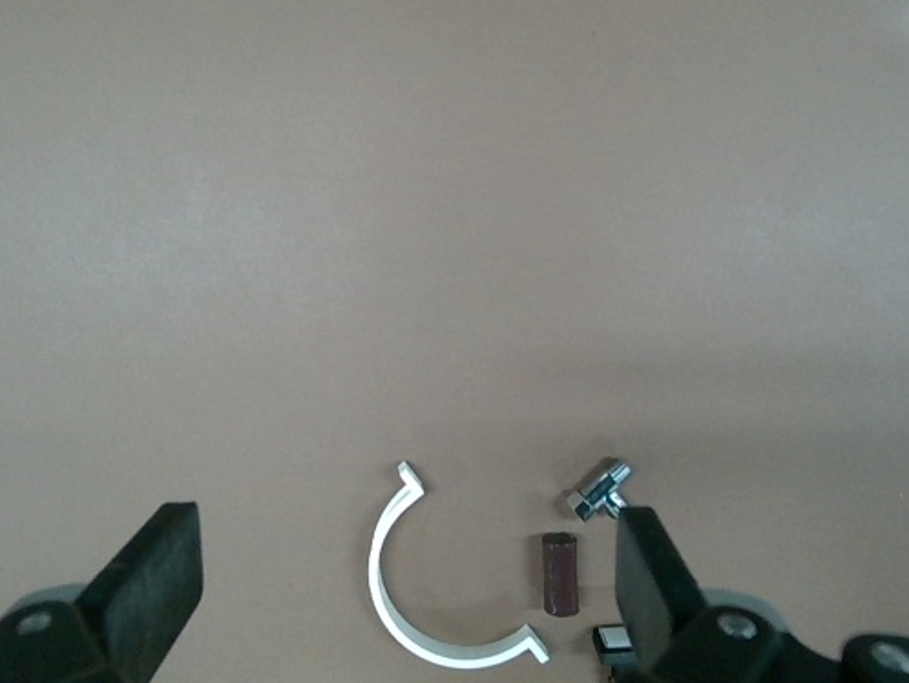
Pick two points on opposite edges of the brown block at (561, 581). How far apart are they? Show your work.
Real size ≈ 6.6 cm
Opposite edges: (561, 532), (561, 616)
Size in the image = 616 − 532 = 84 px
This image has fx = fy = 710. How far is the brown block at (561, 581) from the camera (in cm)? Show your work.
Depth = focal length × real size / size in the image = 710 × 6.6 / 84 = 55.8 cm
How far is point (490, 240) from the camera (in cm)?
60.5
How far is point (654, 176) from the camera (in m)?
0.612
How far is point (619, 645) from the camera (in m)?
0.578
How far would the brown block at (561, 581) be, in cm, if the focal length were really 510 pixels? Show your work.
Depth = focal length × real size / size in the image = 510 × 6.6 / 84 = 40.1 cm
